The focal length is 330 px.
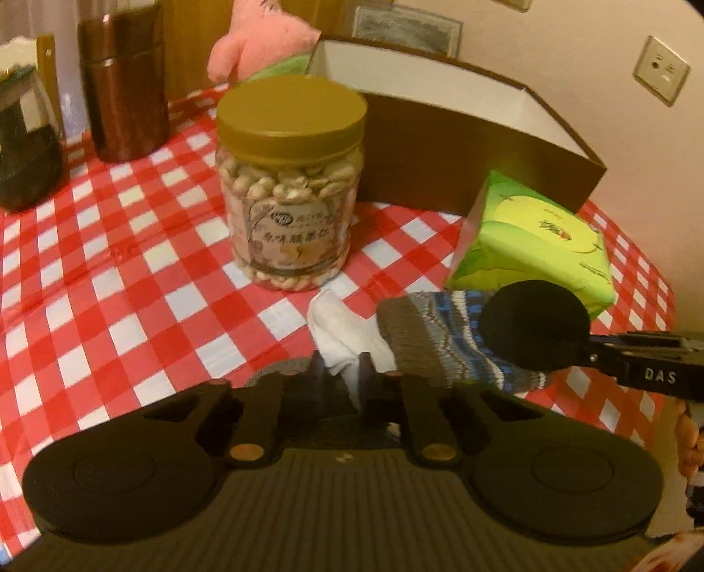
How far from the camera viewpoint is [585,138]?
411mm

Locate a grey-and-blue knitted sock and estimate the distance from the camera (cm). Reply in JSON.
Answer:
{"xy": [440, 334], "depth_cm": 21.2}

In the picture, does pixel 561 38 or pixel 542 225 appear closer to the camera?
pixel 542 225

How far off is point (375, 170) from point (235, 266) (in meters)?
0.16

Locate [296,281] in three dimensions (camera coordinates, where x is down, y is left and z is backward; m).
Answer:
(0.002, 0.036, -0.247)

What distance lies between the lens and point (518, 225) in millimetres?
220

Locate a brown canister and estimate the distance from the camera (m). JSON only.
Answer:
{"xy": [123, 83], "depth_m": 0.254}

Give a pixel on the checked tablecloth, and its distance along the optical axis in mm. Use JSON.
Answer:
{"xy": [131, 263], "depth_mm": 242}

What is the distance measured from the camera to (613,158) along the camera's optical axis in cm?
38.3

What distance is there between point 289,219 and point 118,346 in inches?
6.28

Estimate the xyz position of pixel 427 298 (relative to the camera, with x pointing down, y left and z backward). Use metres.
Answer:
(0.015, -0.061, -0.237)

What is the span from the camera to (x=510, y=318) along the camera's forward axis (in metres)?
0.21

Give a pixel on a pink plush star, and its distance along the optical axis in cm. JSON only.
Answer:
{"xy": [260, 39], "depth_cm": 34.6}

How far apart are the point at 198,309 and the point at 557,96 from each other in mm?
615

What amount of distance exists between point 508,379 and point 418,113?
0.22 m

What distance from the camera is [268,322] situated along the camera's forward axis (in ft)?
0.78

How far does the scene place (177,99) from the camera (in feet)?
1.42

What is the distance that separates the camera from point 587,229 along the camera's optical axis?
237 mm

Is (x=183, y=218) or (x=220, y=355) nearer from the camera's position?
(x=220, y=355)

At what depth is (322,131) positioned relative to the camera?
6.22 inches

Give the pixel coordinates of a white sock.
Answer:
(343, 330)

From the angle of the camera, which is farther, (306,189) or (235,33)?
(235,33)

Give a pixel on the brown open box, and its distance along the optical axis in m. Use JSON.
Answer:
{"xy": [462, 145], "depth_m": 0.269}
